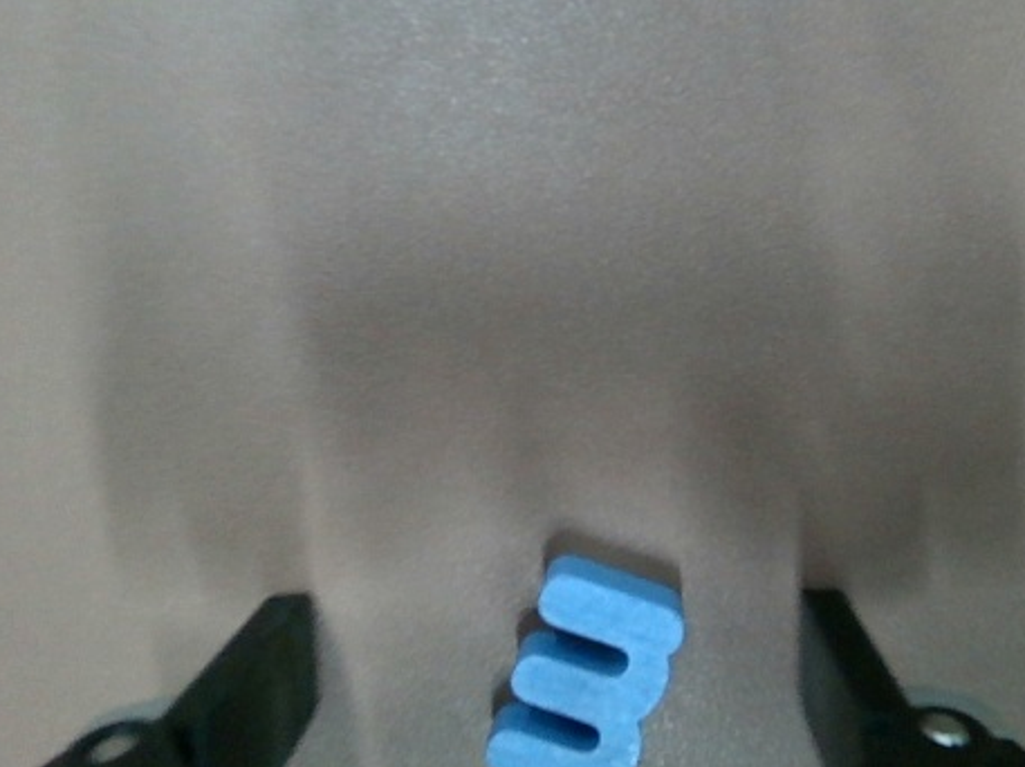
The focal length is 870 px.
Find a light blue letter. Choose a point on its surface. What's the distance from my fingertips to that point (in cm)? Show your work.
Where the fingertips would meet: at (558, 604), depth ≈ 16.4 cm
Light blue letter: at (582, 685), depth ≈ 13.8 cm
Forward = object depth − fingertip depth = 13.8 − 16.4 = -2.6 cm
Right of the fingertips ≈ 0.6 cm
Down from the fingertips ≈ 0.3 cm
Distance = √(forward² + right² + down²) = √((-2.6)² + 0.6² + 0.3²) = 2.7 cm
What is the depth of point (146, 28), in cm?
13.6
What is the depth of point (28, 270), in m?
0.14
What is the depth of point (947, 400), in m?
0.14
